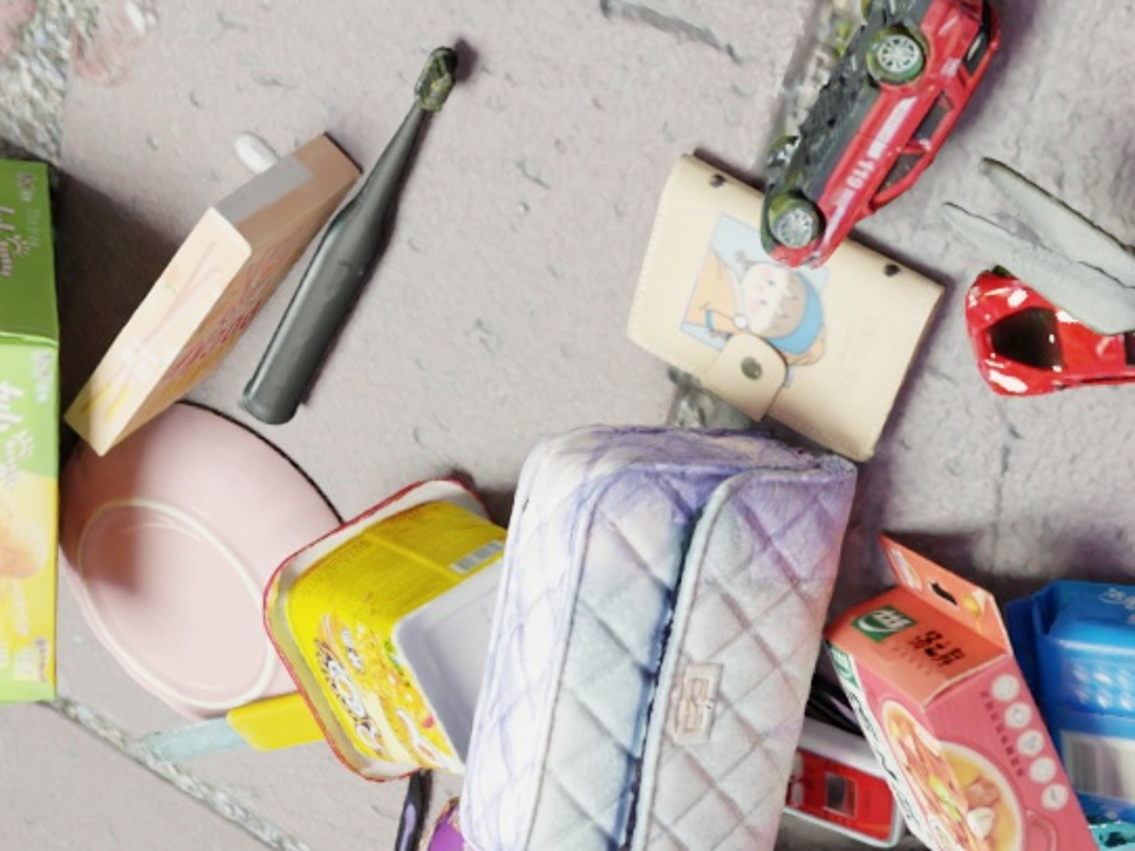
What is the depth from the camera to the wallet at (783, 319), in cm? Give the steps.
Edge pixels: (646, 244), (906, 379)
Actual size parallel to the image plane: about 11.4 cm
Size in the image = sqrt((906 - 646)^2 + (379 - 244)^2) = 293 px
Focal length: about 1920 px
Depth = focal length * actual size / size in the image = 1920 * 11.4 / 293 = 74.7 cm
